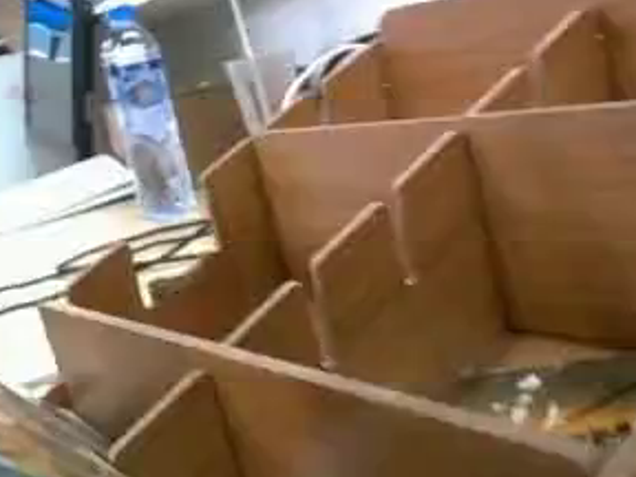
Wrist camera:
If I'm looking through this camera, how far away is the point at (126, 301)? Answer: Approximately 279 millimetres.
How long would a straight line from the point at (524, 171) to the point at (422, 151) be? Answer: Approximately 33 millimetres.
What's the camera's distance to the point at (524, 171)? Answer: Approximately 212 millimetres.
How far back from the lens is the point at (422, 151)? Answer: Approximately 237 millimetres.
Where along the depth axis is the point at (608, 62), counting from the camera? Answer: Approximately 240 millimetres.
